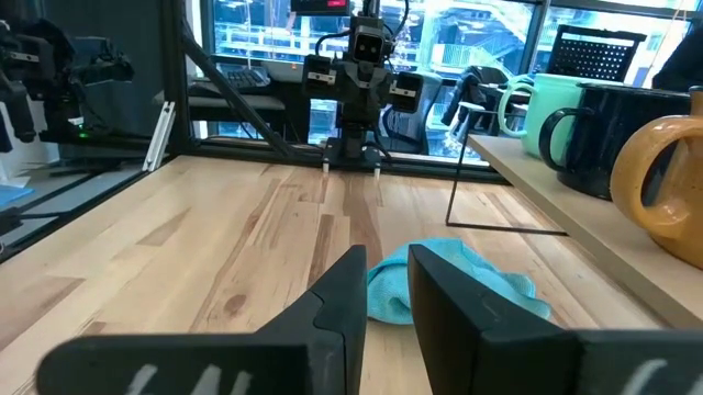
Q: Distance and direction, both horizontal and vertical, from the gripper's aim to the blue-teal cloth @ (513, 285)? Use a full sentence.
A: Pointing the fingers straight at the blue-teal cloth @ (513, 285) calls for a shift of 15.9 cm to the right and 16.9 cm down.
Q: How far should you strafe to line up with the black mug @ (618, 109)? Use a full sentence.
A: The off-center distance of the black mug @ (618, 109) from the gripper centerline is 21.2 cm to the right.
Q: how far do the fingers have to go forward to get to the amber-yellow mug @ (672, 219)
Use a full sentence.
A: Depth-wise, along the approach, the amber-yellow mug @ (672, 219) lies in front of the fingers by 11.0 cm.
Q: Could you work out how far sideways the hand has to go to line up with the amber-yellow mug @ (672, 219)? Use a full sentence.
A: The TCP must translate sideways to align with the amber-yellow mug @ (672, 219), by 18.9 cm to the right.
Q: What is the projected distance from the fingertips to the black mug @ (618, 109) along the approach direction? Use a full sentence.
A: The axial distance from the jaws to the black mug @ (618, 109) is 21.5 cm.
